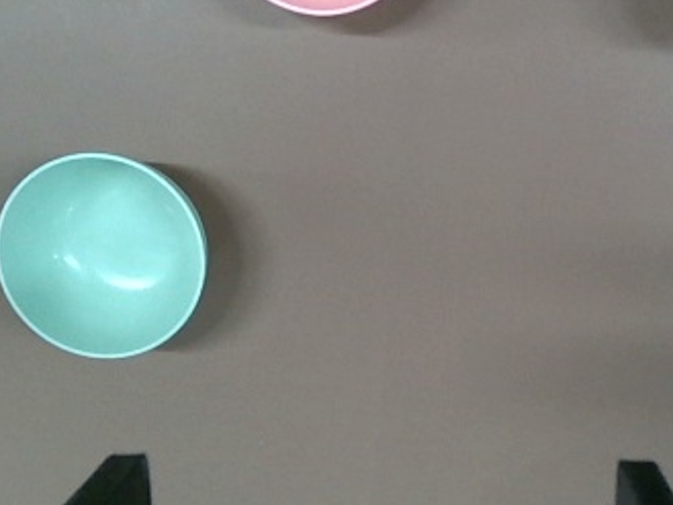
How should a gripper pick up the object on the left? Pinch its rim gently, keeping it level.
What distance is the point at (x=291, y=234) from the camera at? Roughly 56.5 cm.
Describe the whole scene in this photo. A mint green bowl sits empty on a plain grey-brown surface at the left, casting a soft shadow to its right. The rim of a pink object peeks in at the top edge. Two dark gripper fingertips show at the bottom corners, and the rest of the surface is bare.
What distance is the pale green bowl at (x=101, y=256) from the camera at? Roughly 58.3 cm.
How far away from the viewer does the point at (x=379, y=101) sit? Roughly 53.4 cm from the viewpoint.
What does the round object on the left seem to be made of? It seems to be made of glossy plastic or glazed ceramic.
